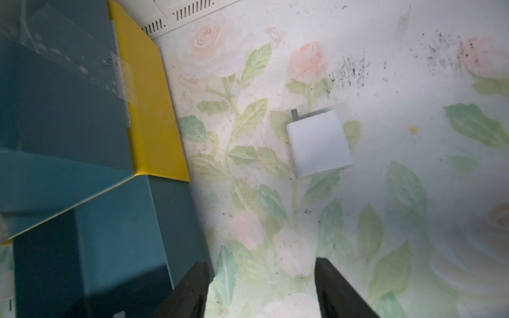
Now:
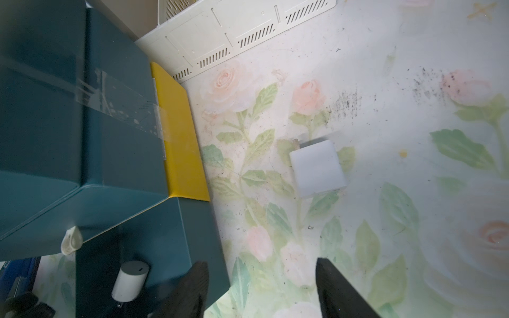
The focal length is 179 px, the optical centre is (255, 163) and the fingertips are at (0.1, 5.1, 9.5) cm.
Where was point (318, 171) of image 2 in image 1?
[320, 146]
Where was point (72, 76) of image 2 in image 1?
out of view
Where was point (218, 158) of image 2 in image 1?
[199, 132]
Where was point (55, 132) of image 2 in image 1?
out of view
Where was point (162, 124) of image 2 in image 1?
[125, 81]
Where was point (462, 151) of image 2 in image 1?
[477, 128]
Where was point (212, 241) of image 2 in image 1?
[192, 227]
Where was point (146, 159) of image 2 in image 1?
[99, 123]
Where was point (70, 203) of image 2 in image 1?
out of view
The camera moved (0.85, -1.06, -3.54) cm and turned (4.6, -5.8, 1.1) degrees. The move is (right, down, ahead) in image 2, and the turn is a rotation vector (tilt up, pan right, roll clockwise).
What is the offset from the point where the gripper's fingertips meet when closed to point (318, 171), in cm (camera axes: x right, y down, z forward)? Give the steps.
Same point in image 1: (320, 146)
Lens distortion: small
Without the rotation = (320, 146) rotated by (-4.6, 5.8, -1.1) degrees = (341, 159)
Shift in x = 341 − 318 = 23 px
Pixels from centre = 341 − 255 = 86 px
Depth = (focal length × move right − pixels from centre × move ahead) / shift = (179 × 0.85 − 86 × (-3.54)) / 23 = (152.15 − (-304.44)) / 23 = 456.59 / 23 = 19.9 cm
Right of the camera = (x − centre x) × depth / focal length = (318 − 255) × 19.9 / 179 = 7.0 cm
Down from the camera = (y − centre y) × depth / focal length = (171 − 163) × 19.9 / 179 = 0.9 cm
From the fingertips = (right, down, depth) − fingertips = (7.0, 0.9, 19.9) − (0.1, 5.1, 9.5) = (6.9, -4.2, 10.4) cm
Between the fingers? no
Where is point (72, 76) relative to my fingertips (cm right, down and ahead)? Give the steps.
Same point in image 1: out of view, so can't triangulate
Depth ≈ 14.2 cm
Right of the camera ≈ -14.6 cm
Down from the camera ≈ -6.5 cm
From the fingertips = (right, down, depth) − fingertips = (-14.6, -6.5, 14.2) − (0.1, 5.1, 9.5) = (-14.7, -11.6, 4.7) cm
Between the fingers? no
